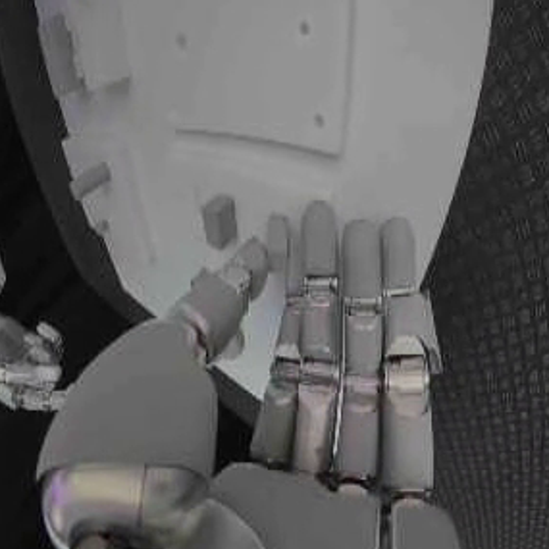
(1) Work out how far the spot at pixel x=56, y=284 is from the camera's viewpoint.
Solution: 1.137 m
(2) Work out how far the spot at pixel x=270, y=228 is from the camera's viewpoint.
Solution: 0.133 m
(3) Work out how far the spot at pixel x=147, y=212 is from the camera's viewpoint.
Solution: 0.226 m
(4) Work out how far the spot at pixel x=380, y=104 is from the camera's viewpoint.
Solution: 0.094 m
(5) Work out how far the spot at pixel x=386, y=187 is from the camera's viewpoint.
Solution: 0.110 m
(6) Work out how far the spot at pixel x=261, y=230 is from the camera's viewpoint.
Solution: 0.151 m
